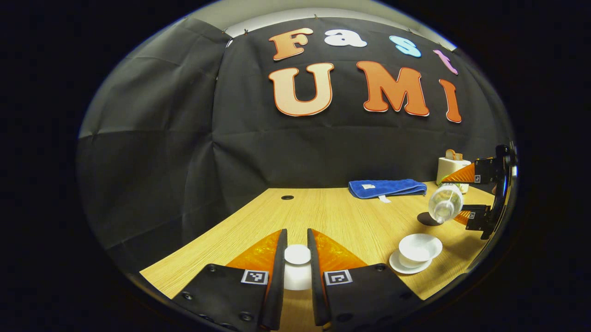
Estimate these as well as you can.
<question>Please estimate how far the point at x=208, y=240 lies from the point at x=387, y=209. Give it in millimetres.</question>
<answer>approx. 556 millimetres</answer>
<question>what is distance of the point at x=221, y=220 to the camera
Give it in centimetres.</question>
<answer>approx. 64.4 centimetres</answer>
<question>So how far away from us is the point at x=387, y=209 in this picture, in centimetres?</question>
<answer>approx. 42.6 centimetres</answer>
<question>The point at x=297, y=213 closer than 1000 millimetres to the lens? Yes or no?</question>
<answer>yes</answer>
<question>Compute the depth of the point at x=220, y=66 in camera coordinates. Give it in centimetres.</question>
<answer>approx. 58.1 centimetres</answer>
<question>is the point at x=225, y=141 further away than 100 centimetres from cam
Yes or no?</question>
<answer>no</answer>
